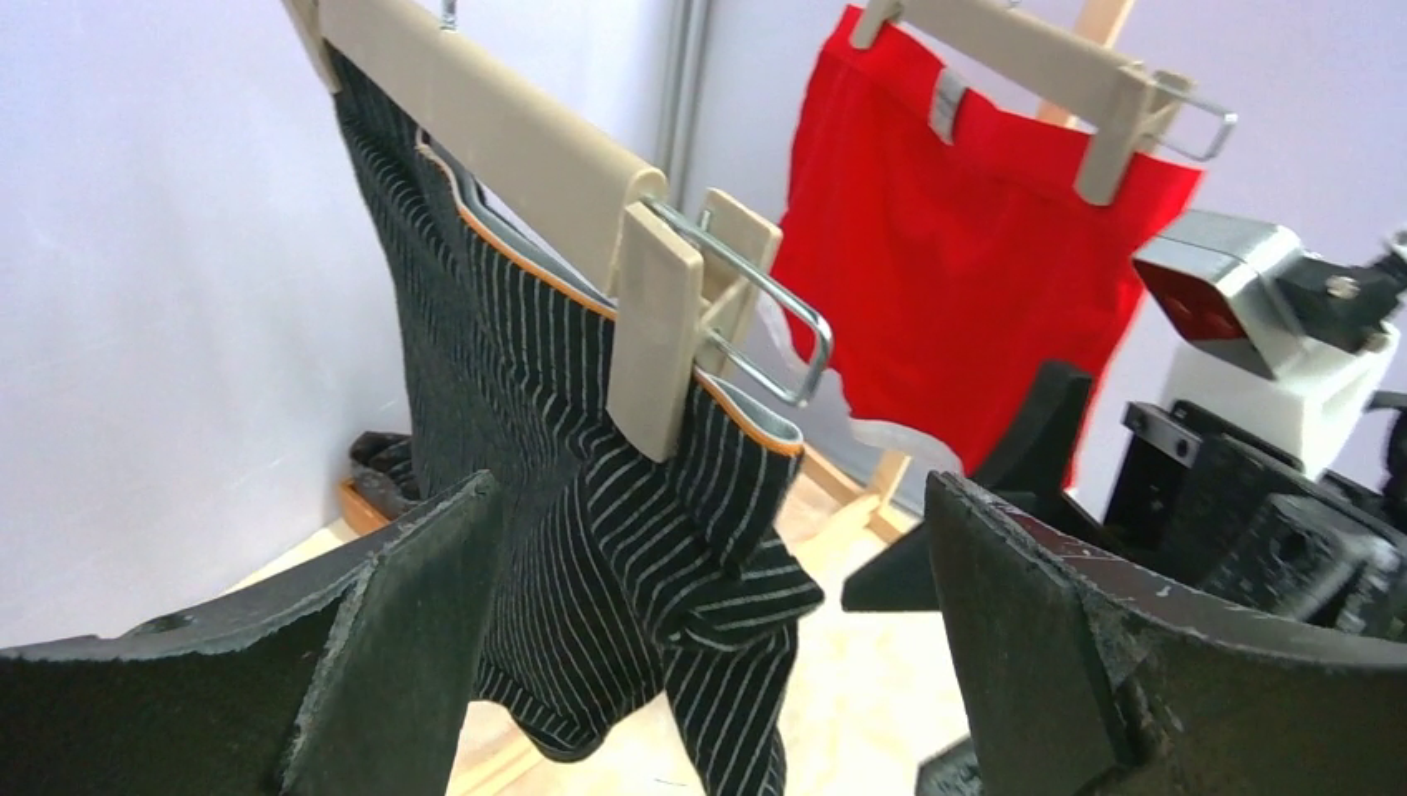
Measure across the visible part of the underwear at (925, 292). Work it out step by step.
True size ≈ 22.3 cm
Edges: (857, 436), (1011, 113)
Apparent size = √((1011 − 857)² + (436 − 113)²) = 358 px
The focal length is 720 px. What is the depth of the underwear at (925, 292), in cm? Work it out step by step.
Distance = focal length × true size ÷ apparent size = 720 × 22.3 ÷ 358 = 44.8 cm
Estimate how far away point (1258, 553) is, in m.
0.17
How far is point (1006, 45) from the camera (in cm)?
36.0
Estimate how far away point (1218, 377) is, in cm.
21.3
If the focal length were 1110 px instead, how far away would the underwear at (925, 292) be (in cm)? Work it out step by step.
Distance = focal length × true size ÷ apparent size = 1110 × 22.3 ÷ 358 = 69.1 cm
